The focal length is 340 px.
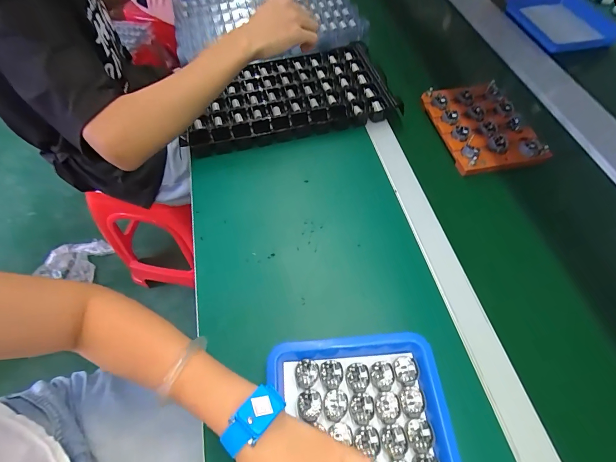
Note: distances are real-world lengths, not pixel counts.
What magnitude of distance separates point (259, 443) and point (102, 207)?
2.596 ft

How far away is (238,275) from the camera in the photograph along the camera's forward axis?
456mm

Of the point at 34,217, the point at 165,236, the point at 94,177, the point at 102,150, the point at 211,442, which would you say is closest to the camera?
the point at 211,442

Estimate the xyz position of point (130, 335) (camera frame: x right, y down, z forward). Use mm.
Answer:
(-161, 95, 309)

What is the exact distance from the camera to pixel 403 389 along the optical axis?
35.3 cm

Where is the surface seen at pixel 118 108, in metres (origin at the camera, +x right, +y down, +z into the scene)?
(-0.236, -0.153, 0.425)

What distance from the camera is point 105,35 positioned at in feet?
2.017

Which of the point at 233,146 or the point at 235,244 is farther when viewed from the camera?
the point at 233,146

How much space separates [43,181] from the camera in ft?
4.723

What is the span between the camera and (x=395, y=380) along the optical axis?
0.358m

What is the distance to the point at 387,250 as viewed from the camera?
550 mm

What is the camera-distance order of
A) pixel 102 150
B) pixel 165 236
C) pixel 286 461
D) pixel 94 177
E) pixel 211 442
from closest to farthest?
pixel 286 461 < pixel 211 442 < pixel 102 150 < pixel 94 177 < pixel 165 236

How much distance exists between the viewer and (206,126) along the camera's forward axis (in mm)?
547

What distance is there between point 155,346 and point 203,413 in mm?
75

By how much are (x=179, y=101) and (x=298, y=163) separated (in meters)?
0.185

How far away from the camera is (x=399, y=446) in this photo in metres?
0.327

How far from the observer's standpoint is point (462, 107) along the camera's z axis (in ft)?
1.938

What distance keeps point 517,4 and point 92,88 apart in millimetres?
893

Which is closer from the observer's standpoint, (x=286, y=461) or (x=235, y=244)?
(x=286, y=461)

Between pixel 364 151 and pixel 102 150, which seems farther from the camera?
pixel 364 151

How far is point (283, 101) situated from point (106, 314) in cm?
42.2

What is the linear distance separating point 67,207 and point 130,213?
0.738 meters

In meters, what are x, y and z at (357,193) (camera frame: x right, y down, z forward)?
(0.079, -0.060, 0.538)
